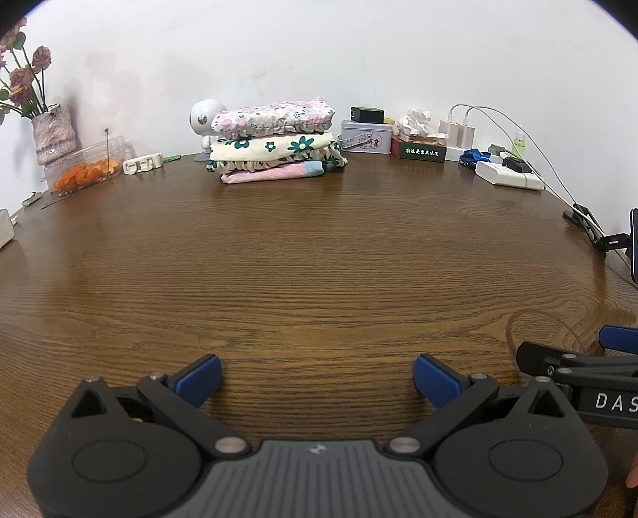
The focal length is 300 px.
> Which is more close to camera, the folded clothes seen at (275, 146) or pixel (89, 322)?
Pixel (89, 322)
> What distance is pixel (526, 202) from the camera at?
0.402m
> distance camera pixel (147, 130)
0.581m
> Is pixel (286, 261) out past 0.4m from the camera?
No
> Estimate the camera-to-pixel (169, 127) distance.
0.584m
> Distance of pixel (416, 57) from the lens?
0.483m
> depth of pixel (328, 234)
0.277m
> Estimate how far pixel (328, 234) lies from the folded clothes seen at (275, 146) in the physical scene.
0.194m
